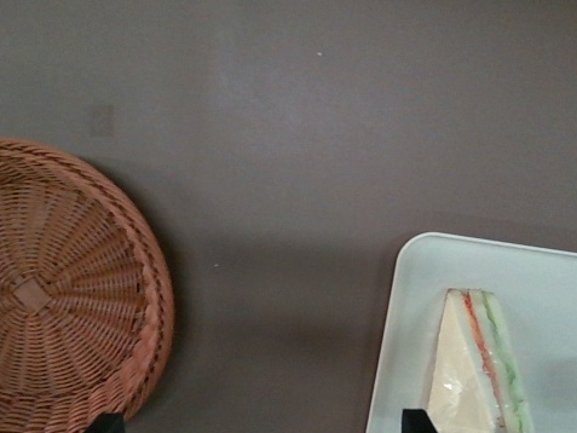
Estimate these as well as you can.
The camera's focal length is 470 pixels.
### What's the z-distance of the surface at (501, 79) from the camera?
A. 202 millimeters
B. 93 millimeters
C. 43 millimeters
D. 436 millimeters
D

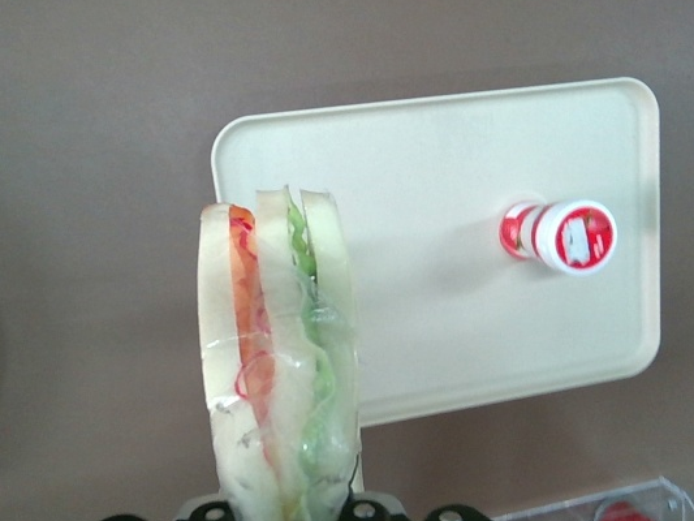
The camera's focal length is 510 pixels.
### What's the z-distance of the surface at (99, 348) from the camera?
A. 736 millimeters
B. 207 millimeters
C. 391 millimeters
C

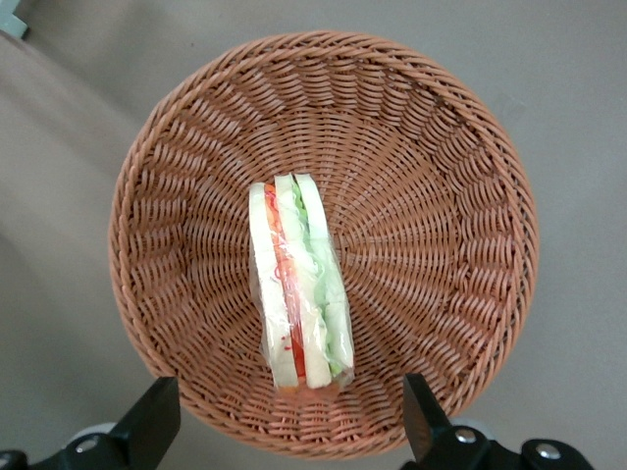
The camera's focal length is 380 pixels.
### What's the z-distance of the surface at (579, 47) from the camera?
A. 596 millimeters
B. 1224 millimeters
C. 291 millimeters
C

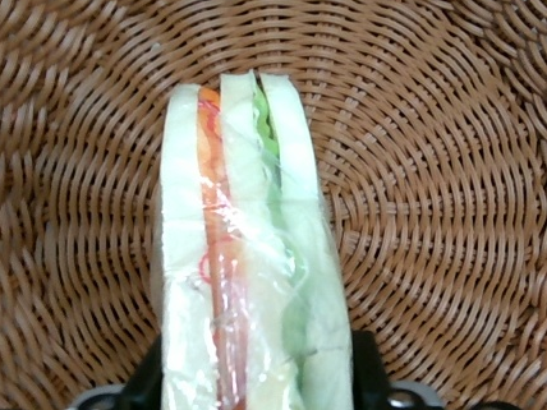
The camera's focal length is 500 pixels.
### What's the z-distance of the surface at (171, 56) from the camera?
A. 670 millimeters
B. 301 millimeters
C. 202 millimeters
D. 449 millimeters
C

